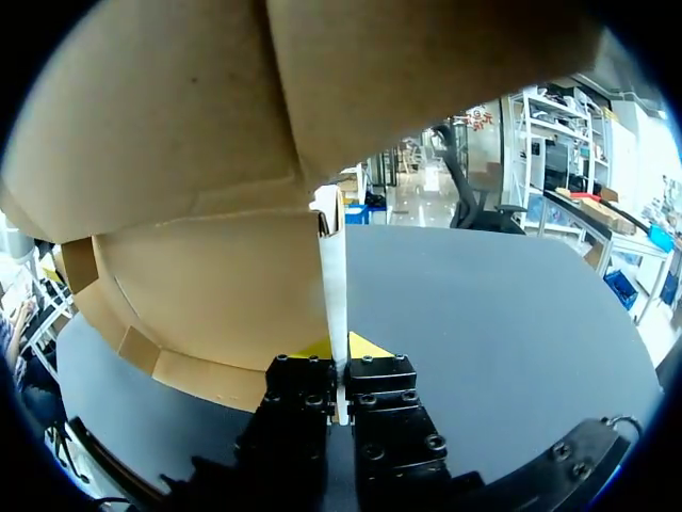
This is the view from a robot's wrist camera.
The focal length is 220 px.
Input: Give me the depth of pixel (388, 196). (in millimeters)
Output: Depth: 2699 millimeters.
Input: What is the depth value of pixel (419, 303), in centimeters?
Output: The camera is 26.5 centimeters from pixel (419, 303).
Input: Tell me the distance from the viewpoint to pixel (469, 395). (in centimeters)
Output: Around 14.3 centimeters.
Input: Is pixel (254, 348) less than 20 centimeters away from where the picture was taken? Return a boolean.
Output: true
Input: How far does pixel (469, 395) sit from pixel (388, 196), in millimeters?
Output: I get 2736 millimeters.
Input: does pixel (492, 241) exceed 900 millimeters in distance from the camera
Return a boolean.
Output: false
